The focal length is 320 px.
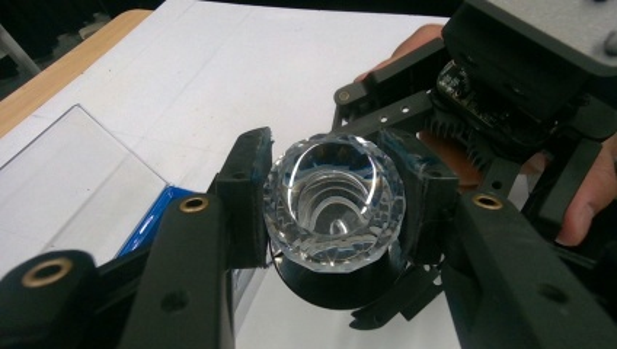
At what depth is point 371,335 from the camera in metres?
0.19

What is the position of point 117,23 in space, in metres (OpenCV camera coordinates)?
(-0.303, -0.239, 0.495)

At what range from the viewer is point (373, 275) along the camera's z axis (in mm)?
97

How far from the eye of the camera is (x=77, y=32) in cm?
182.9

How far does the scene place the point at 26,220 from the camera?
10.27 inches

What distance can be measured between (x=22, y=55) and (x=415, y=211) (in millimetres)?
1837

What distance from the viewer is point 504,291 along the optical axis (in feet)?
0.18

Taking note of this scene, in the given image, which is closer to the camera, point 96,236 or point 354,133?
point 354,133

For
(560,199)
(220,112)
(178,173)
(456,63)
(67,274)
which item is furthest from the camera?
(220,112)

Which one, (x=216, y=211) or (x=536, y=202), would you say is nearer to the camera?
(x=216, y=211)

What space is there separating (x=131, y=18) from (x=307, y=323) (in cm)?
53.9

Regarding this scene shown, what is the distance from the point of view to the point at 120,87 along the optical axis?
0.36 metres

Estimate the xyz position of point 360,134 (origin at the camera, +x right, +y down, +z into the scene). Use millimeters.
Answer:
(22, -18, 139)

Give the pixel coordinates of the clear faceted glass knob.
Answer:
[332, 205]

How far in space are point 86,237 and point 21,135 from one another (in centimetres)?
17.2

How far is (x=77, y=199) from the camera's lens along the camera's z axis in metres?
0.27

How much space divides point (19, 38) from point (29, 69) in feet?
1.09

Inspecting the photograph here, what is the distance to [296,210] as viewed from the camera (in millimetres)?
90
